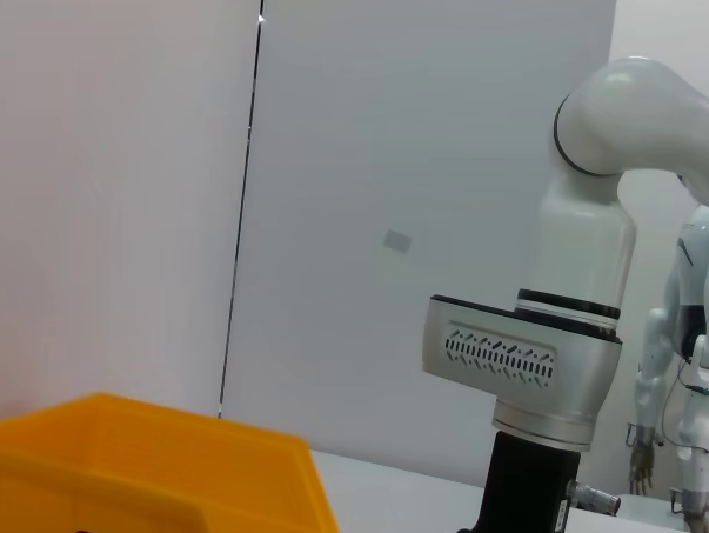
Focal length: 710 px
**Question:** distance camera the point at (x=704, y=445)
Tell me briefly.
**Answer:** Maybe 167.5cm.

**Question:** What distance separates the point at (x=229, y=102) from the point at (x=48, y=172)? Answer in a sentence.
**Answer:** That's roughly 29.7cm.

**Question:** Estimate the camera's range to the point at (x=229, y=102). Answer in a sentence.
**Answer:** The camera is 81.2cm from the point at (x=229, y=102).

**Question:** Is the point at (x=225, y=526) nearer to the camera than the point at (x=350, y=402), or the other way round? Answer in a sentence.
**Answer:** That would be the point at (x=225, y=526).

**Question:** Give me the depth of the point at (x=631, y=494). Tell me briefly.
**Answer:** Estimated at 223.6cm.

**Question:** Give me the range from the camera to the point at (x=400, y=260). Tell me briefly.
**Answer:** 82.7cm.

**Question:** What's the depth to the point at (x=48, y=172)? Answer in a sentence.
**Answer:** The camera is 55.4cm from the point at (x=48, y=172).

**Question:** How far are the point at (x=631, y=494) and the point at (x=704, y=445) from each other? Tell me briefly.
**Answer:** 63.5cm or so.

